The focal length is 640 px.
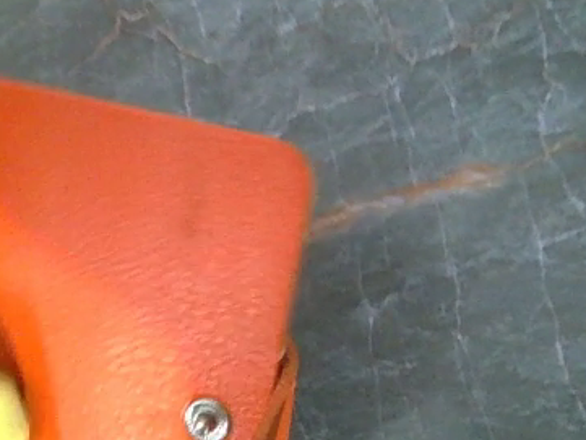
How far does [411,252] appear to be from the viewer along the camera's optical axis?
147 millimetres

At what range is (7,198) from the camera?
117 millimetres

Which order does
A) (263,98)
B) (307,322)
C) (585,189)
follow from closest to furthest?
1. (585,189)
2. (307,322)
3. (263,98)

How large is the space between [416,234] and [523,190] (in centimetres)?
2.5

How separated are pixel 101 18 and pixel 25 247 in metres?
0.126

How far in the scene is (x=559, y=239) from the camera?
0.435 feet

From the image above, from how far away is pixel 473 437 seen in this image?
0.133 meters

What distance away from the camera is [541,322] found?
131mm

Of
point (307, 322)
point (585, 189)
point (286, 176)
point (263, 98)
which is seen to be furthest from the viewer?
point (263, 98)

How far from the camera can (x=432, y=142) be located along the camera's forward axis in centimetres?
15.0

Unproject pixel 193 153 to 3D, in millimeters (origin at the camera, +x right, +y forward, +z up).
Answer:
(-17, 110, 11)

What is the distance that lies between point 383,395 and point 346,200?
0.155 feet

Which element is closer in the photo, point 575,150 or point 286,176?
point 286,176

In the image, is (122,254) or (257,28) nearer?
(122,254)

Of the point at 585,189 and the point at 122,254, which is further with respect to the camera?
the point at 585,189

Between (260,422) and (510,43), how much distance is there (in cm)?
9.9

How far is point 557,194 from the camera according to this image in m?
0.135

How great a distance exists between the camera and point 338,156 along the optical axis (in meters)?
0.161

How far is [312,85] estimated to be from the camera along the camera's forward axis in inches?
6.67

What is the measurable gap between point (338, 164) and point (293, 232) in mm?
58

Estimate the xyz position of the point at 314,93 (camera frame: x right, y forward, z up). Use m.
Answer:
(0.005, 0.169, 0.033)

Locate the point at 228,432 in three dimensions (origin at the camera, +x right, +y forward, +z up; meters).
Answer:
(-0.011, 0.108, -0.037)

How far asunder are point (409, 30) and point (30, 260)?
0.103m
